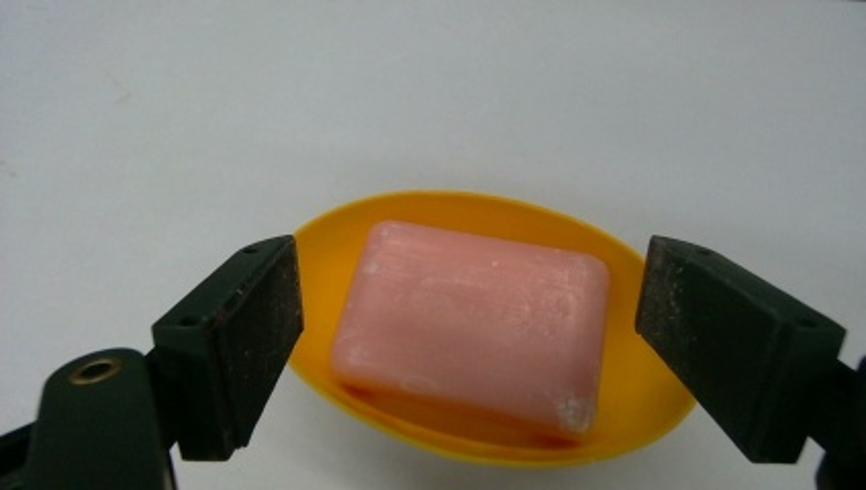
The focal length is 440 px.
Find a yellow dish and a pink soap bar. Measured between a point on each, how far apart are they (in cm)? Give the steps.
Yellow dish: at (644, 401), depth ~ 12.1 cm
Pink soap bar: at (470, 331), depth ~ 12.5 cm
Gap across the image ~ 5.1 cm
Depth gap = 12.5 - 12.1 = 0.4 cm
Total distance = sqrt(gap across the image**2 + depth gap**2) = sqrt(5.1**2 + 0.4**2) = 5.1 cm
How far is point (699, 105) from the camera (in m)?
0.219
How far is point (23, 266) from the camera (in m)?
0.219
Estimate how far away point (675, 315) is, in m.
0.088
